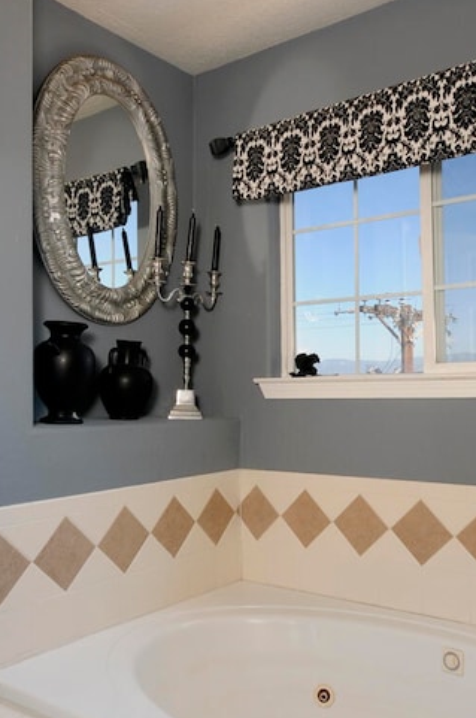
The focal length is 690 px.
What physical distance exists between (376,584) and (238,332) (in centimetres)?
113

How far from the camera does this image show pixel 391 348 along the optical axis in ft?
8.30

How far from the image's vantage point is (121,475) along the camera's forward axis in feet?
7.53

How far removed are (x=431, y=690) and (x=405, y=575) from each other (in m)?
0.39

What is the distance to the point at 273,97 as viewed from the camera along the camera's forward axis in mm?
2756

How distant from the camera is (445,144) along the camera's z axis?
2.24 meters

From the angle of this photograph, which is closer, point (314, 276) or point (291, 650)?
point (291, 650)

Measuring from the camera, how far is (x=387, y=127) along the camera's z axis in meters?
2.39

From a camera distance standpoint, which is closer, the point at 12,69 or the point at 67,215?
the point at 12,69

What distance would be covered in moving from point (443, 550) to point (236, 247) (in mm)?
1441

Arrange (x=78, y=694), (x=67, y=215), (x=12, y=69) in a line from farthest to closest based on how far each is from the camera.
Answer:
(x=67, y=215) > (x=12, y=69) > (x=78, y=694)

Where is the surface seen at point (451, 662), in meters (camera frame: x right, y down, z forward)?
(0.64, 0.91, 2.01)

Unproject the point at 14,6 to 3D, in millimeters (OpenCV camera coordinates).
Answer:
(-644, -1020, 2071)

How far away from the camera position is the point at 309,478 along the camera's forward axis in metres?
2.60

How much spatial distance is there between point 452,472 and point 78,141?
174 cm

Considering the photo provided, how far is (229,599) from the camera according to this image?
2.48 metres

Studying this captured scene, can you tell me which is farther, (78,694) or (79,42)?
(79,42)

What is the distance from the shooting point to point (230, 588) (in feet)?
8.65

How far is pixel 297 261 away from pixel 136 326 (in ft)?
2.28

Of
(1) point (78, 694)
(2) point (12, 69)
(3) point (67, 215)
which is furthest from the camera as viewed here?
(3) point (67, 215)

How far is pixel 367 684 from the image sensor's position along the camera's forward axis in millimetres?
2153

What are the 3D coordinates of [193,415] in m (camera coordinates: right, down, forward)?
(-0.17, 0.23, 2.71)

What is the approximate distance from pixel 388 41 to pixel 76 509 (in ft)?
6.30
